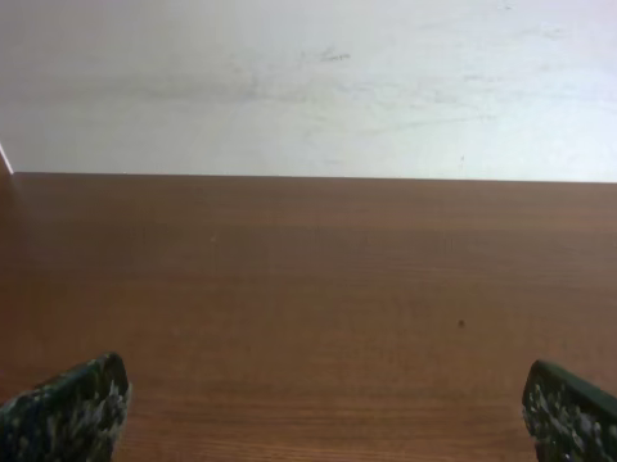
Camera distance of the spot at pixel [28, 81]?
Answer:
The depth of the spot at pixel [28, 81] is 61.6 cm.
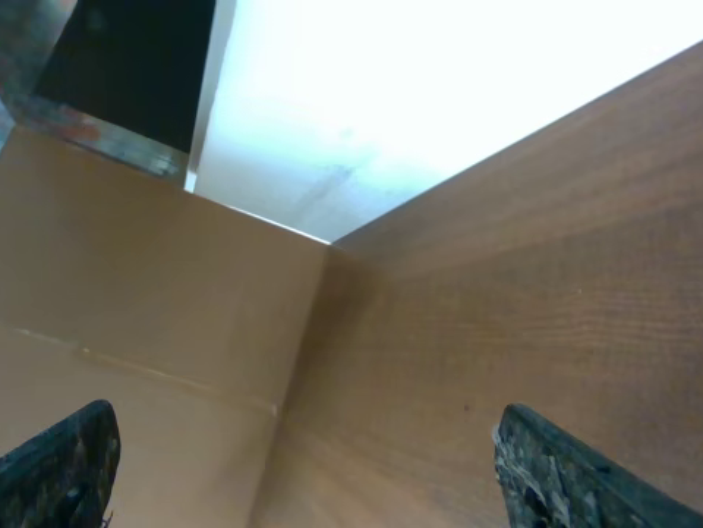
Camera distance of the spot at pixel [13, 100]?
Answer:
The depth of the spot at pixel [13, 100] is 102.9 cm.
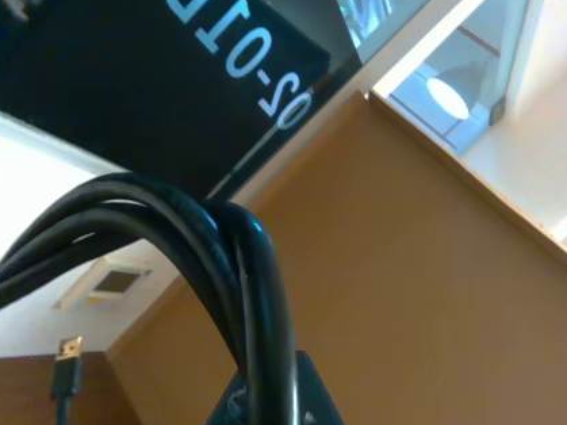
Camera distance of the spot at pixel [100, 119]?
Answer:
The depth of the spot at pixel [100, 119] is 60.8 cm.
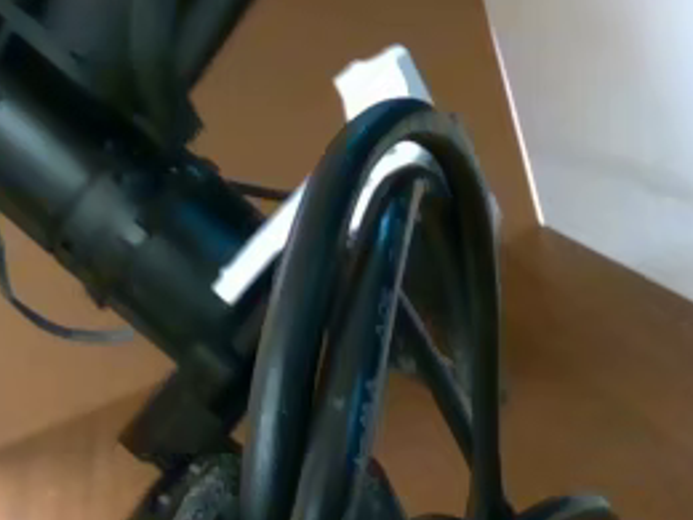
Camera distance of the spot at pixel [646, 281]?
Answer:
The depth of the spot at pixel [646, 281] is 98.7 cm.
